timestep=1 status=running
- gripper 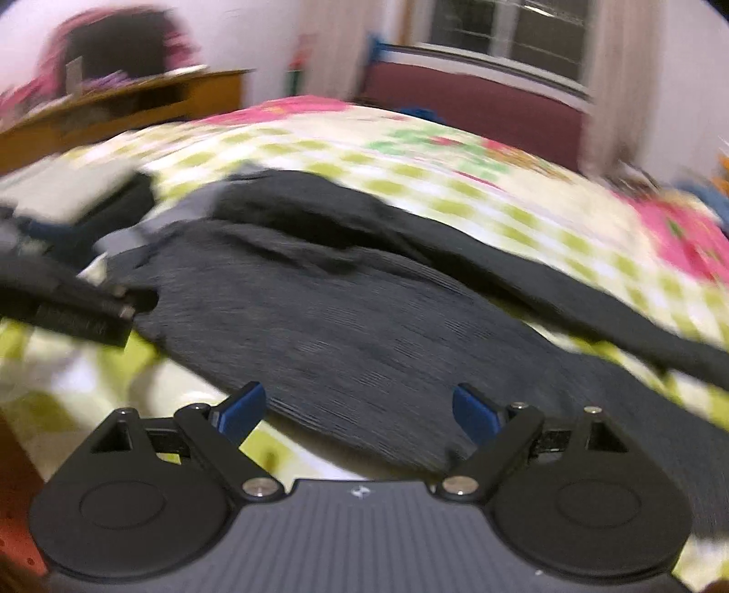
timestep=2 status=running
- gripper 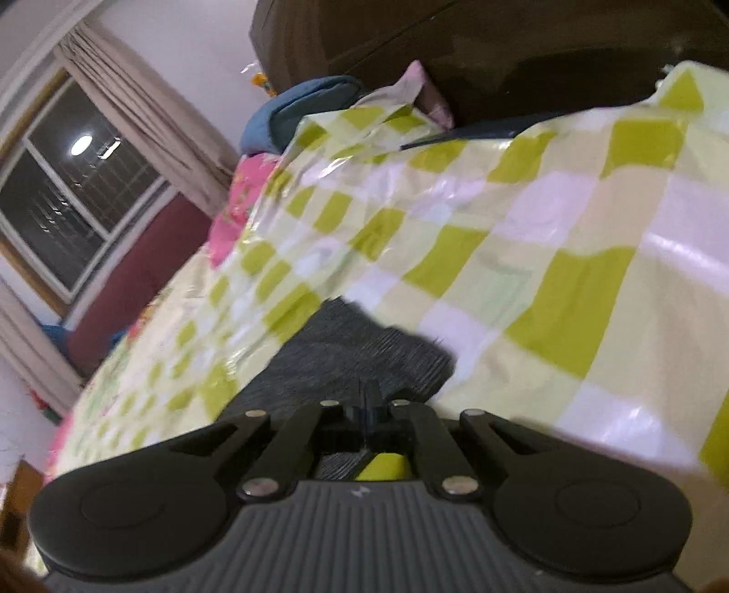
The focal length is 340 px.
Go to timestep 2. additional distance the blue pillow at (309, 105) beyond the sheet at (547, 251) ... 14.7 in
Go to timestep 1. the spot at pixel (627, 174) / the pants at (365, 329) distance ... 84.4 in
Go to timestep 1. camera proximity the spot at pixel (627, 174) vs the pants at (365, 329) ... The pants at (365, 329)
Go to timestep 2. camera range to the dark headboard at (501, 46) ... 12.6 in
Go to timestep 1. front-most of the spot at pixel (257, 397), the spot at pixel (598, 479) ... The spot at pixel (598, 479)
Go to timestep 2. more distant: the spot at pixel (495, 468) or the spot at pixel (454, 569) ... The spot at pixel (495, 468)
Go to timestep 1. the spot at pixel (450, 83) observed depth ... 70.7 in
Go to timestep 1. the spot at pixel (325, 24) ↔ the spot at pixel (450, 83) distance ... 39.6 in
